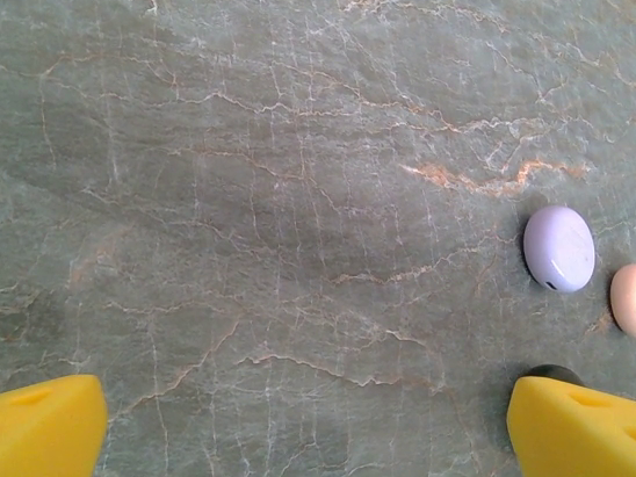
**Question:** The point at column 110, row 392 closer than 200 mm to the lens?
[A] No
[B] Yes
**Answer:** [B] Yes

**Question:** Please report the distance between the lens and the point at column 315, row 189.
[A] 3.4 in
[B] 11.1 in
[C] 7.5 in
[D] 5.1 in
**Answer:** [C] 7.5 in

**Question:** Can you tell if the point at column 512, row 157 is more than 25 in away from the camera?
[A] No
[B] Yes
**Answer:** [A] No

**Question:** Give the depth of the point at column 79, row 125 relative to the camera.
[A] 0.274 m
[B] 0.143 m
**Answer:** [B] 0.143 m

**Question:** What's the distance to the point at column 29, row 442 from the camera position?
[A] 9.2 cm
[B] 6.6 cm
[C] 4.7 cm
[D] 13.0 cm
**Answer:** [B] 6.6 cm

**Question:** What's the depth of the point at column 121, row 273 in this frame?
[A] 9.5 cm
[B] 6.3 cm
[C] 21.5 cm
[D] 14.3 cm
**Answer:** [D] 14.3 cm

